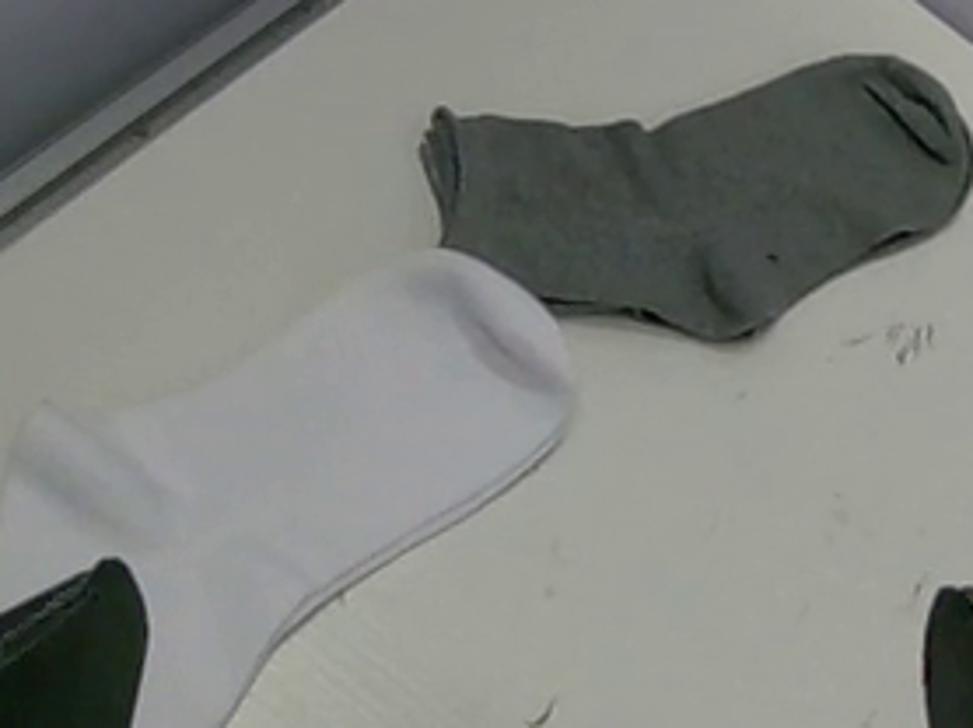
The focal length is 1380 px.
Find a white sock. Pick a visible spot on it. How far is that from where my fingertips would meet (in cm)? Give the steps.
Where the fingertips would meet: at (531, 613), depth ≈ 14.9 cm
White sock: at (253, 491), depth ≈ 41.0 cm
Ahead = object depth - fingertip depth = 41.0 - 14.9 = 26.1 cm
Right of the fingertips ≈ -9.3 cm
Down from the fingertips ≈ -0.5 cm
Straight-line distance = √(ahead² + right² + down²) = √(26.1² + (-9.3)² + (-0.5)²) = 27.7 cm
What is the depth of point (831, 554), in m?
0.47
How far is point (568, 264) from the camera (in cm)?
47.7
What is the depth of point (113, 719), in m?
0.14
